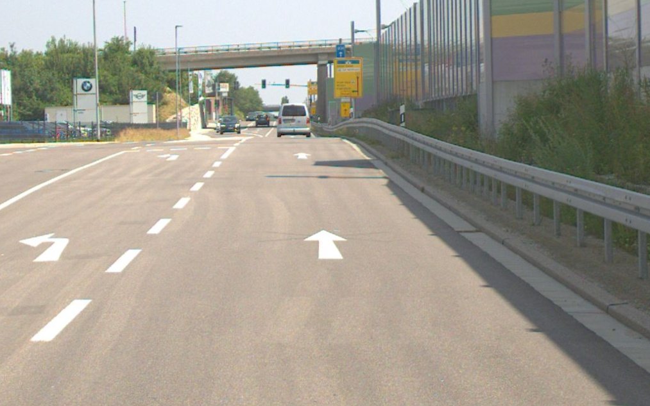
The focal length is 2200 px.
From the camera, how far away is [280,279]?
1977 centimetres

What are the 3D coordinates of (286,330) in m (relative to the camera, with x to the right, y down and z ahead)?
(-0.27, 0.88, 15.33)

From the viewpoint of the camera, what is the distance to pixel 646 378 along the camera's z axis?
12.8 meters

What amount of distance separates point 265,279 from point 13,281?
2.30 meters

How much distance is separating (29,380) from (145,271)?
7.99m

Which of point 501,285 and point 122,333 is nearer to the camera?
point 122,333

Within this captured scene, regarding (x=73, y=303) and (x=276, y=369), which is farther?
(x=73, y=303)

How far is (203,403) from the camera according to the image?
37.4 feet

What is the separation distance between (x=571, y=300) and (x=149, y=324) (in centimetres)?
389

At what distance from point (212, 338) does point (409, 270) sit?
6156 millimetres

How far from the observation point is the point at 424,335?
49.4 feet

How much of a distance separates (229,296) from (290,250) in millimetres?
5515

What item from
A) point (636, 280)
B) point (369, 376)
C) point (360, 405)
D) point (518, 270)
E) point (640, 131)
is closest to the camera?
point (360, 405)

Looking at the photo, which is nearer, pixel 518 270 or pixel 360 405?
pixel 360 405

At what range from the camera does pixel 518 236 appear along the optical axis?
25283 mm

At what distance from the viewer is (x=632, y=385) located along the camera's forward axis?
12391 mm

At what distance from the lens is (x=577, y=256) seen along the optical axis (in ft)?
71.5

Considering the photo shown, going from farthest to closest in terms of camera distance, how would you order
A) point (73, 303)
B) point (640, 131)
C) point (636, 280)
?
1. point (640, 131)
2. point (636, 280)
3. point (73, 303)

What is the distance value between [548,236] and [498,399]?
13.2 m

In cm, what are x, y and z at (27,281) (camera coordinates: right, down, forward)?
(-270, 71, 1997)

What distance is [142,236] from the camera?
25877 mm

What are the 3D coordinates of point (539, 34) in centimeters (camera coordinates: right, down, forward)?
(491, -383, 5030)

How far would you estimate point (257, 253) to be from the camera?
22.9 m
